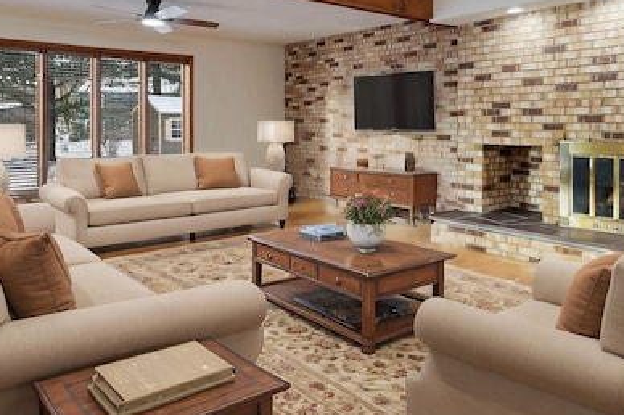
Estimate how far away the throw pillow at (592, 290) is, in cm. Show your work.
Endpoints: (607, 254), (585, 337)
Actual span ~ 26.0 cm
Span in the image = sqrt((607 - 585)**2 + (337 - 254)**2) = 86 px
Focal length ~ 550 px
Depth = focal length * actual span / span in the image = 550 * 26.0 / 86 = 166.3 cm
